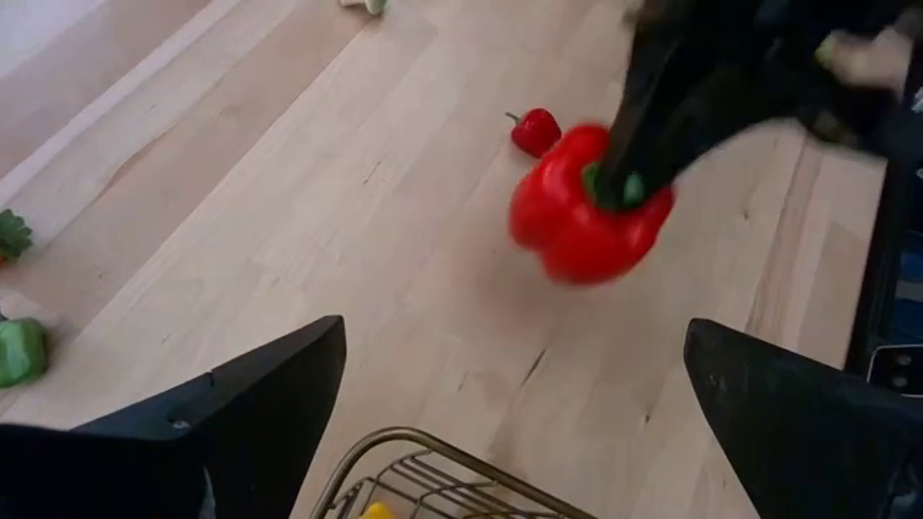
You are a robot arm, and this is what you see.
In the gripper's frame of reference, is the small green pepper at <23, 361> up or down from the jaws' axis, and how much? down: 2.7 inches
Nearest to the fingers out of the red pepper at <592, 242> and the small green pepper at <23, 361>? red pepper
